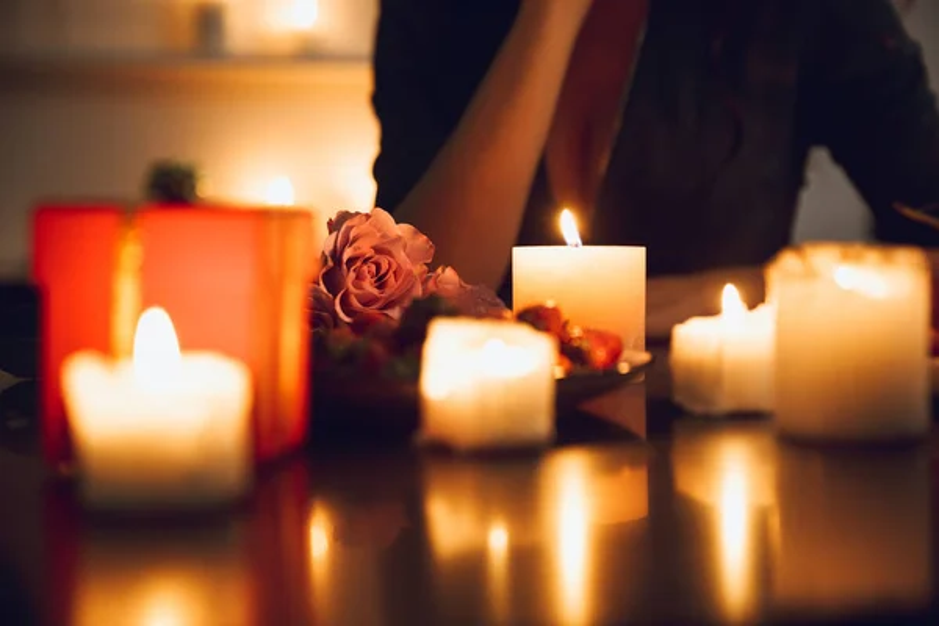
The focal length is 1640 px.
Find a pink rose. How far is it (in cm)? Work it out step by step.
Position in the image: (371, 265)
Opposite edges: (315, 305), (418, 230)
Apparent size = √((418 - 315)² + (305 - 230)²) = 127 px
Physical size ≈ 7.2 cm
Distance from the camera = focal length · physical size / apparent size = 1640 · 7.2 / 127 = 93.0 cm
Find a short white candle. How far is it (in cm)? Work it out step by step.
Position in the image: (160, 423)
Opposite edges: (63, 373), (251, 470)
Apparent size = √((251 - 63)² + (470 - 373)²) = 212 px
Physical size ≈ 8.1 cm
Distance from the camera = focal length · physical size / apparent size = 1640 · 8.1 / 212 = 62.7 cm
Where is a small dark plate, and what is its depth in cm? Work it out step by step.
Position in the image: (402, 402)
Opposite edges: (315, 415), (647, 368)
Apparent size = √((647 - 315)² + (415 - 368)²) = 335 px
Physical size ≈ 16.2 cm
Distance from the camera = focal length · physical size / apparent size = 1640 · 16.2 / 335 = 79.3 cm
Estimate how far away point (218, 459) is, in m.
0.639
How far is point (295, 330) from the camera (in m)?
0.723
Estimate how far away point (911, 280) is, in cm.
76.4
